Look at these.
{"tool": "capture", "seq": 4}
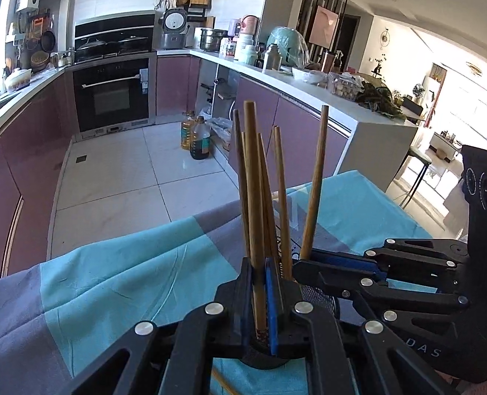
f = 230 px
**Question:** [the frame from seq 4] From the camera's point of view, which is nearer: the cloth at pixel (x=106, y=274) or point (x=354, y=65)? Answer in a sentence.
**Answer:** The cloth at pixel (x=106, y=274) sits closer.

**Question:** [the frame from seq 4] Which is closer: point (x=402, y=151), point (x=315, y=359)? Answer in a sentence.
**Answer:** Point (x=315, y=359) sits closer.

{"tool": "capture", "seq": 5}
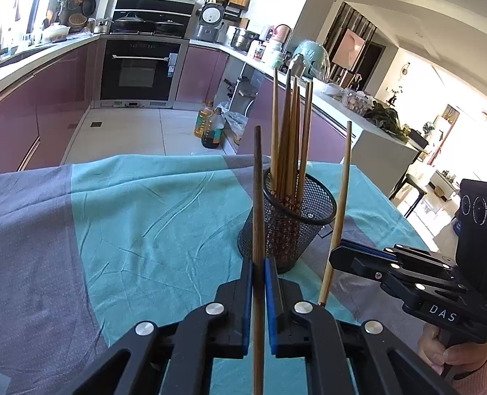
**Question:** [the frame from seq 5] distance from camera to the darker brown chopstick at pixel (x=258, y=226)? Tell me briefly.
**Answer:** 0.12 meters, roughly.

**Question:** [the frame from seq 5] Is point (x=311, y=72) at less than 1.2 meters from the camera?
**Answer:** No

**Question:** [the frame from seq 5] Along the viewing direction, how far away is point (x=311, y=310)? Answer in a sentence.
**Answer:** The camera is 0.07 meters from point (x=311, y=310).

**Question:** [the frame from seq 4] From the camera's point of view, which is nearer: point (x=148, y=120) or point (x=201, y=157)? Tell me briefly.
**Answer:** Point (x=201, y=157), by the look of it.

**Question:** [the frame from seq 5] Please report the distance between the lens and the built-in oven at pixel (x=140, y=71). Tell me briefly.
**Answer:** 1.83 meters or so.

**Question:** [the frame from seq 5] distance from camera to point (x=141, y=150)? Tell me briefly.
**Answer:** About 1.57 meters from the camera.

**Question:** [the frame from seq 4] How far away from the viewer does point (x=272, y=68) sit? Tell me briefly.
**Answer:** 1.17 meters, roughly.

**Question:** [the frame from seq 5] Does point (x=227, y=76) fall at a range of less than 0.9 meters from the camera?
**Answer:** No

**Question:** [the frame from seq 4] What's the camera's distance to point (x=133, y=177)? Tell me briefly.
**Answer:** 1.53 meters from the camera.

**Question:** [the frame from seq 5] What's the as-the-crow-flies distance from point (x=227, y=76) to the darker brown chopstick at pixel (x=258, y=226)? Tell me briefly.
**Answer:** Roughly 2.11 meters.

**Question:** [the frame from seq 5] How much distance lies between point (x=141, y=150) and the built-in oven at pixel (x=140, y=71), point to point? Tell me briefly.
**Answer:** Looks like 0.96 meters.

